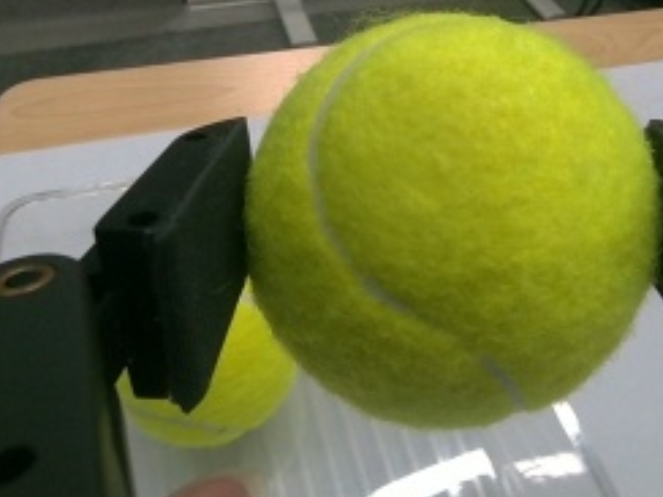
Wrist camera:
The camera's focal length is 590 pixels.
Input: the ball how wide
(Unit: centimetres) Roughly is fine.
Output: 7
Input: Would you say the tray or the ball is farther from the camera?
Output: tray
